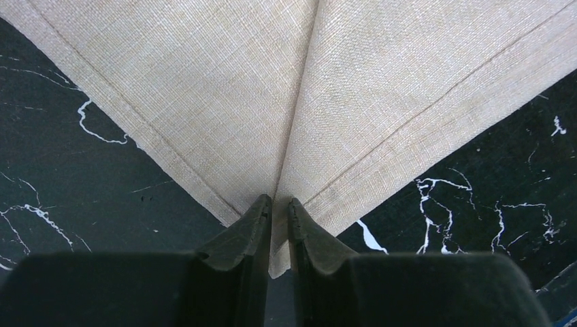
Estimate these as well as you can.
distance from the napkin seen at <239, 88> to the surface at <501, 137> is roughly 0.155 meters
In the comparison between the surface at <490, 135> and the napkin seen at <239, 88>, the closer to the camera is the napkin seen at <239, 88>.
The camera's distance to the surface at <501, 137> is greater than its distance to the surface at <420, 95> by 0.028 meters.
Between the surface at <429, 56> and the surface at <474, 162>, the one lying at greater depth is the surface at <474, 162>.
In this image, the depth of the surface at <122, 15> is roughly 0.108 meters.
